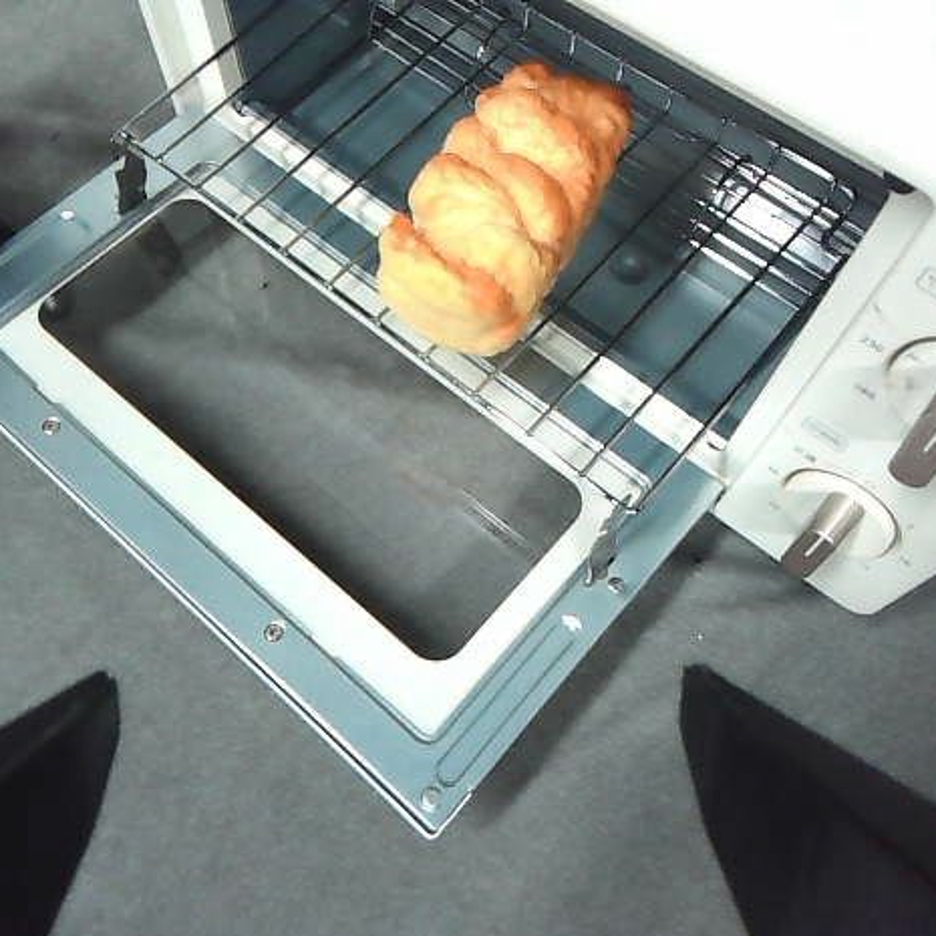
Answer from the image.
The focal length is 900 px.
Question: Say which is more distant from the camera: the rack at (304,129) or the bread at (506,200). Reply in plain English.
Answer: Of the rack at (304,129) and the bread at (506,200), the one with the larger depth is the rack.

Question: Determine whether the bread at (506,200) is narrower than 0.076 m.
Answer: yes

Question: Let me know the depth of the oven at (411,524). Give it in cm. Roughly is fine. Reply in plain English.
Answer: Seen from the camera, the oven at (411,524) lies at a depth of 38 cm.

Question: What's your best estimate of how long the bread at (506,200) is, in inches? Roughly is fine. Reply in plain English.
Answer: From one end to the other, the bread at (506,200) is roughly 4 in.

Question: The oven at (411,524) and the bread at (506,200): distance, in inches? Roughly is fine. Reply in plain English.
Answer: Between the oven at (411,524) and the bread at (506,200), the distance is 6 in.

